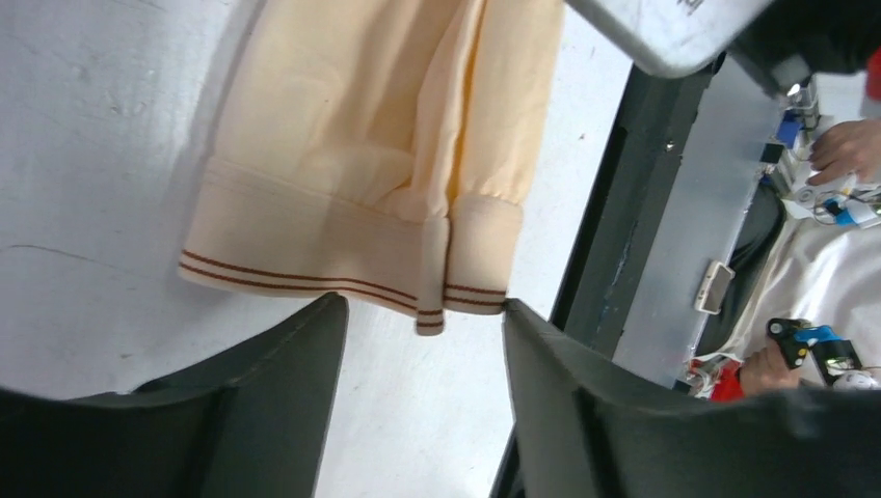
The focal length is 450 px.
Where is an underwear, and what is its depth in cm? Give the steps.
Location: (363, 135)
Edge pixels: (223, 106), (532, 177)
Apparent span = sqrt((532 - 223)^2 + (177 - 106)^2) = 317 px
Actual span ≈ 10.0 cm
Depth = focal length * actual span / apparent span = 450 * 10.0 / 317 = 14.2 cm
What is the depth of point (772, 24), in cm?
5.7
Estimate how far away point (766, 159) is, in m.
0.699
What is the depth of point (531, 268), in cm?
29.4
